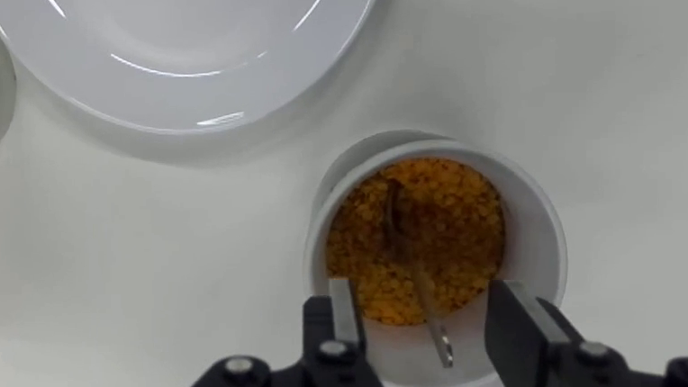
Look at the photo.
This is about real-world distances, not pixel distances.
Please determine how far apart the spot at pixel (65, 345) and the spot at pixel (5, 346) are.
Roughly 32 millimetres
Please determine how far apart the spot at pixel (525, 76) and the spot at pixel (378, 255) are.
Roughly 114 millimetres
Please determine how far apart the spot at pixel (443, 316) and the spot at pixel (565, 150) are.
Roughly 105 millimetres
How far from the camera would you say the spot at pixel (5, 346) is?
Roughly 311 millimetres
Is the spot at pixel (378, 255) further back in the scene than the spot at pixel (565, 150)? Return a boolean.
False
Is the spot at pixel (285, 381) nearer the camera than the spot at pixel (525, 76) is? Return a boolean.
True
